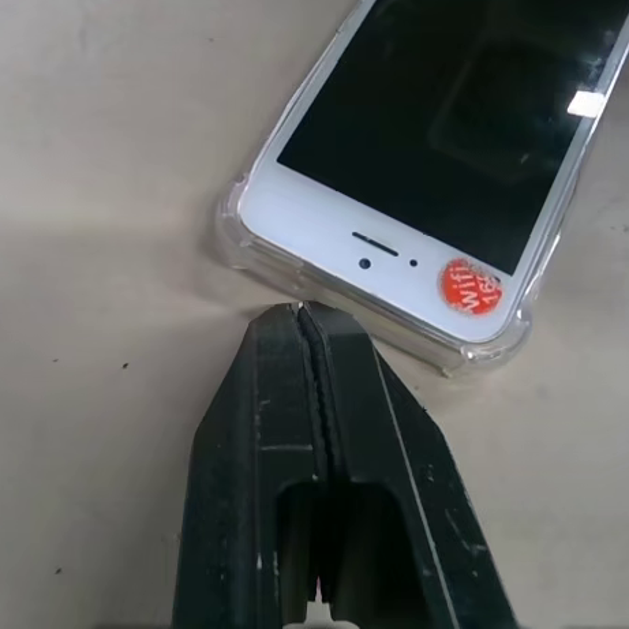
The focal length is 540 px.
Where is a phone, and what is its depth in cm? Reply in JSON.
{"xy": [414, 175], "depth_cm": 10.8}
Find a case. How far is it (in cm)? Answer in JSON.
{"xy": [246, 250], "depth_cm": 10.4}
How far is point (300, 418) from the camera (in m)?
0.06
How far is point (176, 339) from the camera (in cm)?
10.2
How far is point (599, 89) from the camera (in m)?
0.12
